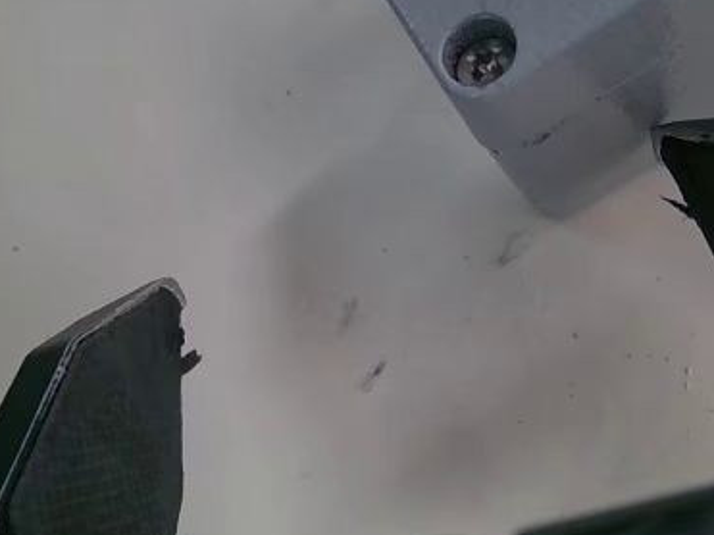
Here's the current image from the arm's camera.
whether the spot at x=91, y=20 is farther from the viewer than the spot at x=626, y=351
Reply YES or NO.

YES

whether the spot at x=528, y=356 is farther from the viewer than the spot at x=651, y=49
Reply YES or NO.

YES

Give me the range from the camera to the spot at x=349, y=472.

roughly 4.9 in

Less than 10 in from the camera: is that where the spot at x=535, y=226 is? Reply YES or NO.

YES

